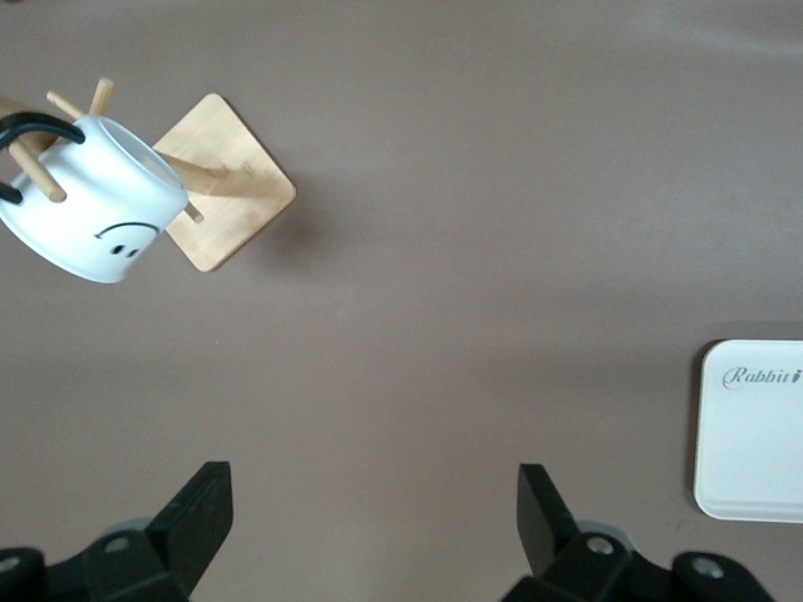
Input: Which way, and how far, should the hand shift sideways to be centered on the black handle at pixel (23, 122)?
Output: About 8.7 inches left, I think.
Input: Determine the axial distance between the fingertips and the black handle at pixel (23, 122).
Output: Still 5.6 inches.
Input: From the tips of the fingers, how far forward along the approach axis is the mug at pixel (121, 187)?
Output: About 6.1 inches.
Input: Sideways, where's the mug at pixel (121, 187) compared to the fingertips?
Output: About 6.8 inches left, I think.
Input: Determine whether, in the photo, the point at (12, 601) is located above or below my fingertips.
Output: In the photo, the point at (12, 601) is below the fingertips.
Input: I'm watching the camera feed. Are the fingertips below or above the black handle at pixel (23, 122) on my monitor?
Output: In the shot, the fingertips are below the black handle at pixel (23, 122).
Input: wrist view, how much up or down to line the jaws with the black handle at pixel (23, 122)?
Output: That's 6.4 inches up, gripper frame.
